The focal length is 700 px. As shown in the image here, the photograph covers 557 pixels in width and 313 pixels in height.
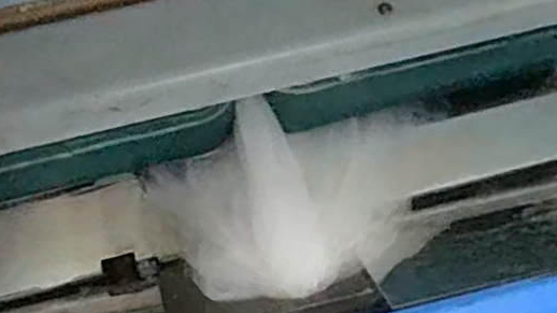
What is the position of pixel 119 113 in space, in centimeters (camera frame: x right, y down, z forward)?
(-12.8, -3.5, 56.0)

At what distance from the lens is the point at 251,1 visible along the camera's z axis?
1.917ft

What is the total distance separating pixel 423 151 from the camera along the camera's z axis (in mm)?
1026

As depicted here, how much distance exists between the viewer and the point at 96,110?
1.812ft

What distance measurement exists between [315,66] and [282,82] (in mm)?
31

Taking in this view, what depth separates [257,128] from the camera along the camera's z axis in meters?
0.641

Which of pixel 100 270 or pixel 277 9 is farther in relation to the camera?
pixel 100 270

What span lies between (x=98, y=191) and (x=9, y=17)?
0.623 feet

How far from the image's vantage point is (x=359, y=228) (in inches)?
25.53

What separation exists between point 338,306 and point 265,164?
140 mm

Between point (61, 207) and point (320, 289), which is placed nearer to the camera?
point (320, 289)

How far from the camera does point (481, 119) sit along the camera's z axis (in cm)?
101.7

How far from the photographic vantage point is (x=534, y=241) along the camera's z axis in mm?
628

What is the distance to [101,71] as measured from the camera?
554 millimetres

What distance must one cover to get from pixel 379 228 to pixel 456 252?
7.0 cm

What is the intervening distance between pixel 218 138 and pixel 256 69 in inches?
5.24

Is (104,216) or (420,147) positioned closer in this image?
(104,216)

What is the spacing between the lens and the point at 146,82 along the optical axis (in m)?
0.553

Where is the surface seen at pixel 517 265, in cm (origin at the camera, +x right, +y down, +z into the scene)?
(19.9, 9.1, 60.3)

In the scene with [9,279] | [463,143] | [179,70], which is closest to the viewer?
[179,70]

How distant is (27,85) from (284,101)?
223 mm

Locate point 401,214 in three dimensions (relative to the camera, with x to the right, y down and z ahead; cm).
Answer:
(11.8, 5.6, 68.4)

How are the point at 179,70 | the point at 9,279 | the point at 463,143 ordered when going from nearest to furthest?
the point at 179,70 < the point at 9,279 < the point at 463,143
